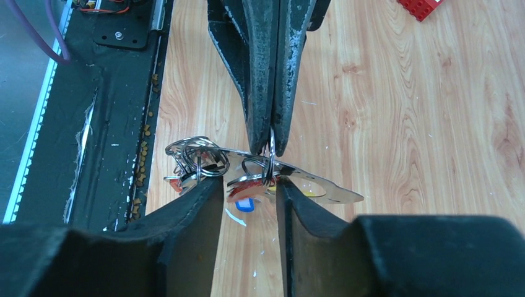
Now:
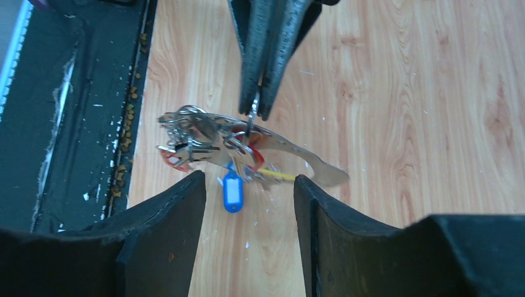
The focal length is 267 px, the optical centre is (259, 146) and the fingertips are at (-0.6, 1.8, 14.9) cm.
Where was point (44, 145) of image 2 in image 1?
[68, 184]
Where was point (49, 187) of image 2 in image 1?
[73, 222]
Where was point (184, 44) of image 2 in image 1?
[192, 83]
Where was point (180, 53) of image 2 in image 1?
[188, 91]
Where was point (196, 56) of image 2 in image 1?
[203, 94]
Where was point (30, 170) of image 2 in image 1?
[56, 208]
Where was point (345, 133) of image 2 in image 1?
[349, 161]
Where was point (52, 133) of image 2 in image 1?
[75, 173]
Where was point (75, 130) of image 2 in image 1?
[95, 169]
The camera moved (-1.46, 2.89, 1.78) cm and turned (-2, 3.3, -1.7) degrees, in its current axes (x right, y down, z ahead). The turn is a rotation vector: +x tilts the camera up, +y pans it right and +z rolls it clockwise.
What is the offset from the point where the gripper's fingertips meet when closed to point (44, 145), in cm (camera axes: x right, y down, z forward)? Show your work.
Same point in image 1: (68, 184)
Lens distortion: small
With the camera's turn undone = (68, 184) rotated by (2, -3.3, 1.7) degrees = (44, 170)
Shift in y = 170 − 145 = 25 px
Pixels from centre = 170 − 146 = 24 px
Depth = (focal length × move down − pixels from centre × move ahead) / shift = (267 × 2.89 − 24 × 1.78) / 25 = (771.63 − 42.72) / 25 = 728.91 / 25 = 29.2 cm
Right of the camera ≈ -23.9 cm
Down from the camera ≈ -0.1 cm
From the fingertips = (right, down, depth) − fingertips = (-23.9, -0.1, 29.2) − (-0.6, 1.8, 14.9) = (-23.3, -1.9, 14.3) cm
Between the fingers? no
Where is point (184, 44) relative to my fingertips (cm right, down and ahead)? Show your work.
Same point in image 1: (192, 83)
Lens distortion: small
With the camera's turn undone = (192, 83) rotated by (2, -3.3, 1.7) degrees = (177, 70)
Shift in y = 70 − 44 = 26 px
Pixels from centre = 70 − 146 = -76 px
Depth = (focal length × move down − pixels from centre × move ahead) / shift = (267 × 2.89 − (-76) × 1.78) / 26 = (771.63 − (-135.28)) / 26 = 906.91 / 26 = 34.9 cm
Right of the camera ≈ -10.0 cm
Down from the camera ≈ -13.6 cm
From the fingertips = (right, down, depth) − fingertips = (-10.0, -13.6, 34.9) − (-0.6, 1.8, 14.9) = (-9.4, -15.4, 20.0) cm
Between the fingers? no
